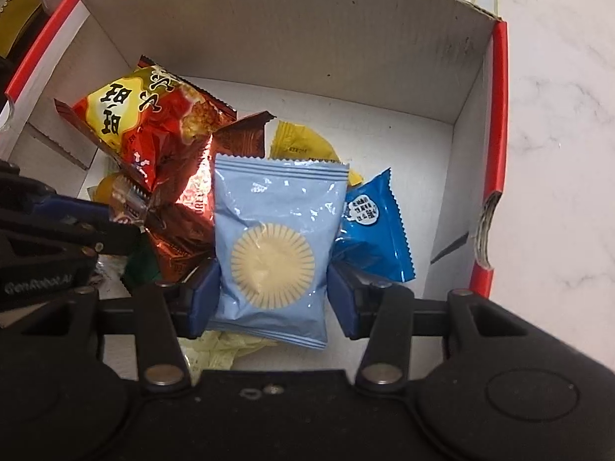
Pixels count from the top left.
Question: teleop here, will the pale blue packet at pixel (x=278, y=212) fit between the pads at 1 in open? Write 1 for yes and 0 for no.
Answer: 0

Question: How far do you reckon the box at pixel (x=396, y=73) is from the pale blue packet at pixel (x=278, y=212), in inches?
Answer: 5.0 in

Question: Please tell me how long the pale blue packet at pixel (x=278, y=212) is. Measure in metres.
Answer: 0.074 m

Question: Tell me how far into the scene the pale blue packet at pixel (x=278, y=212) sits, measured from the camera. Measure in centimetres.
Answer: 14.9 cm

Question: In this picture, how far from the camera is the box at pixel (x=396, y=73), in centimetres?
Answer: 21.5 cm

